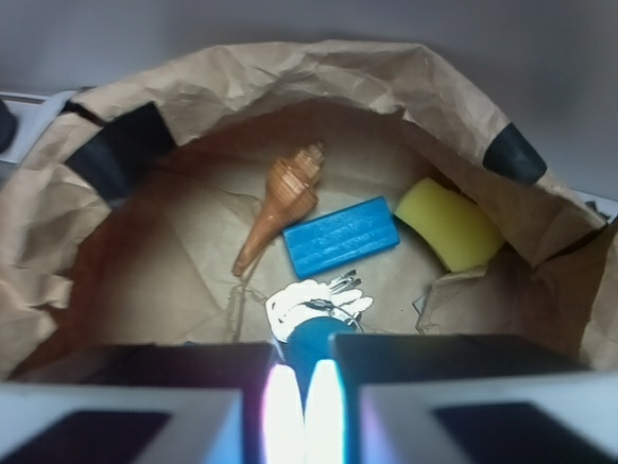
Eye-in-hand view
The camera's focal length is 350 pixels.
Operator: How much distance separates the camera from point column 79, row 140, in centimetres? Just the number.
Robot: 11.6
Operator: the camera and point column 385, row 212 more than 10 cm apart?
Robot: yep
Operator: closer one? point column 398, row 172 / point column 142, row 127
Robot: point column 142, row 127
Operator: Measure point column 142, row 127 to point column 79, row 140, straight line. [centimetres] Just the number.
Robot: 2.3
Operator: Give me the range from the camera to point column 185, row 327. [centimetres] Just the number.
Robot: 19.8
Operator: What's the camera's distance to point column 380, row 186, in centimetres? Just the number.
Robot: 21.5
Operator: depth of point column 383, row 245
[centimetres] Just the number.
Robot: 20.4
